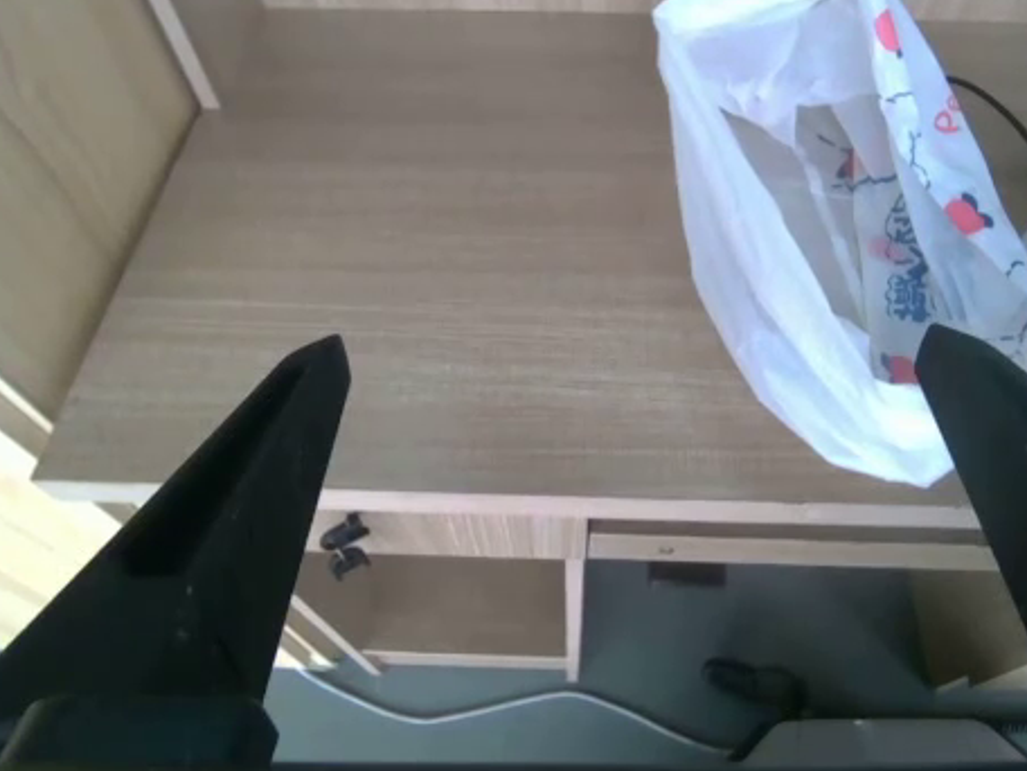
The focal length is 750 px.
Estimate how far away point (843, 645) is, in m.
1.035
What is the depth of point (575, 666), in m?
0.923
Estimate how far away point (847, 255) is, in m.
0.503
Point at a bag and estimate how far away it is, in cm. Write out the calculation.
Location: (854, 240)
Endpoints: (697, 285), (980, 154)
Size in the image = sqrt((980 - 697)**2 + (285 - 154)**2) = 312 px
Physical size ~ 19.6 cm
Distance from the camera = focal length * physical size / size in the image = 750 * 19.6 / 312 = 47.1 cm
